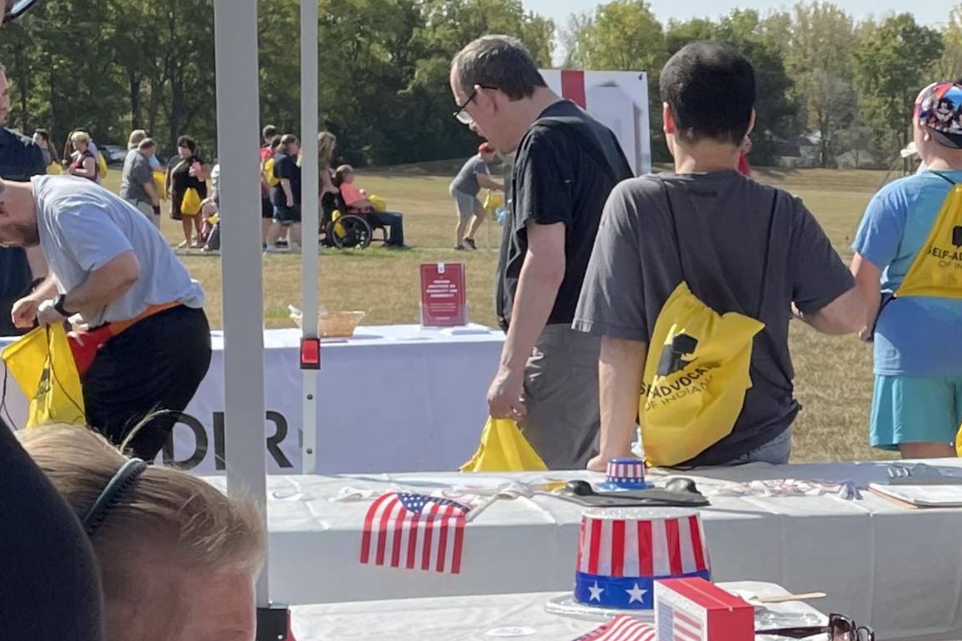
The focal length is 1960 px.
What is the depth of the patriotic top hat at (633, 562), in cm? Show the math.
Opposite edges: (576, 566), (708, 566)
Real size ≈ 20.6 cm
Size in pixels = 708 - 576 = 132 px
Depth = focal length * real size / size in pixels = 1960 * 20.6 / 132 = 305.9 cm
